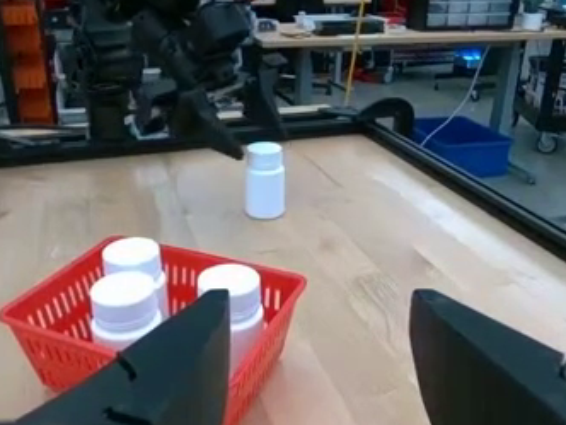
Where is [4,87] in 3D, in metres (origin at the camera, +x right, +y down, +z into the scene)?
(-1.268, -0.566, 2.448)

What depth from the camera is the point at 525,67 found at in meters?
3.368

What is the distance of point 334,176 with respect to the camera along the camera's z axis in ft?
2.156

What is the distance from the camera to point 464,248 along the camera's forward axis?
49.9cm

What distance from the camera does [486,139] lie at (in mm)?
2914

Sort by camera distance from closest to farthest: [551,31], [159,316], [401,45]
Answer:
[159,316], [401,45], [551,31]

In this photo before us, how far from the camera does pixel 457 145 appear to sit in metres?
2.763

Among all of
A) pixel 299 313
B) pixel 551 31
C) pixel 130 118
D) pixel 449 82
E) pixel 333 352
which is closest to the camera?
pixel 333 352

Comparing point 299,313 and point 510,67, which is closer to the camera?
point 299,313

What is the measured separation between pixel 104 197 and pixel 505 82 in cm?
283.3

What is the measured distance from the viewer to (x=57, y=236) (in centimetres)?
51.0

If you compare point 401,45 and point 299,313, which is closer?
point 299,313

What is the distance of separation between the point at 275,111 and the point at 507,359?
523 millimetres

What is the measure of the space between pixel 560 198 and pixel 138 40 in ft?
8.430

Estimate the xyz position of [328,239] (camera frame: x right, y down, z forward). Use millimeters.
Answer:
(42, 25, 513)

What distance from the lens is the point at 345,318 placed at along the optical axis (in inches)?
15.76

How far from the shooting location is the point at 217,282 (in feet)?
1.027

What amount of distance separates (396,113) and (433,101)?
10.058ft

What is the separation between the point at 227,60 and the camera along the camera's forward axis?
0.567 meters

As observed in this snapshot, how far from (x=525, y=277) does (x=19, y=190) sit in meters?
0.527

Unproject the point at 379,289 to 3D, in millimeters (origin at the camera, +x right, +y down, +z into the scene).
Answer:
(76, 61, 436)

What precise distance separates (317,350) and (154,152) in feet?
1.462

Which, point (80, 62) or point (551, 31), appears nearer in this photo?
point (80, 62)
